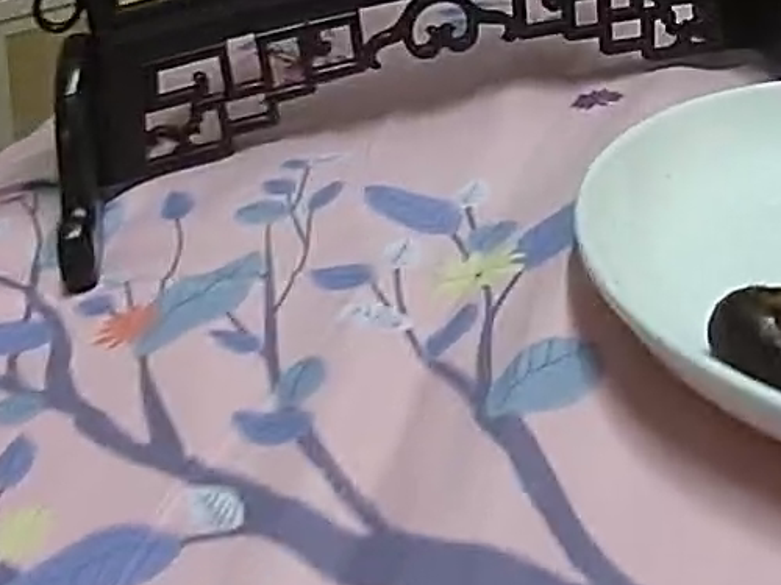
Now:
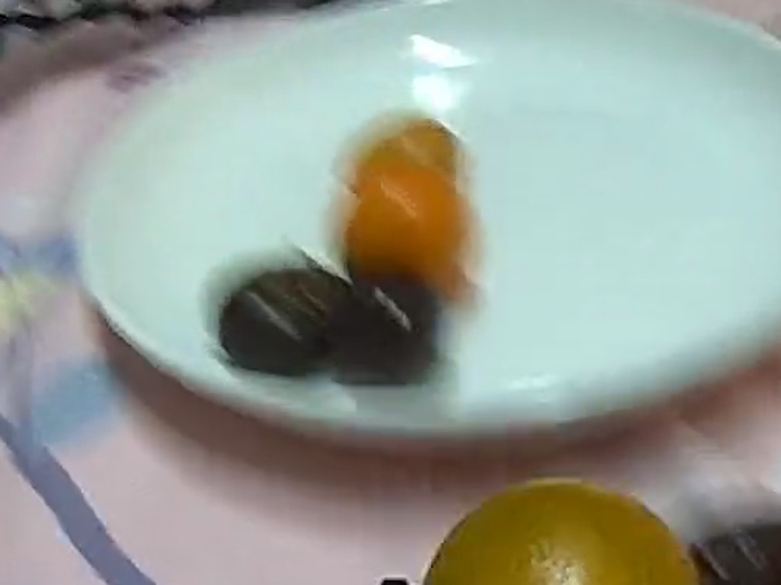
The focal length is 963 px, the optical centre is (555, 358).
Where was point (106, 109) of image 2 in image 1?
[576, 121]
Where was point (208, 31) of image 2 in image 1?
[675, 73]
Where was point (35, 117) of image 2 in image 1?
[494, 113]
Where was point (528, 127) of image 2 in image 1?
out of view
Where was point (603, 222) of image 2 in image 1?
out of view
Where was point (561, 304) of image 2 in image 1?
out of view
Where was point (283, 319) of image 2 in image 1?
out of view
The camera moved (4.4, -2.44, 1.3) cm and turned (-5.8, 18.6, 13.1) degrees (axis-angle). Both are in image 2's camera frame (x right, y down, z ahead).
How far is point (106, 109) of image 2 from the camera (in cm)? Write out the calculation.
Match in image 1: (576, 121)
Lens distortion: too large to triangulate
Depth by eye ≈ 40.4 cm
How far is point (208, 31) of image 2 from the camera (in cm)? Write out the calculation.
Match in image 1: (675, 73)
Lens distortion: too large to triangulate
Depth by eye ≈ 46.0 cm
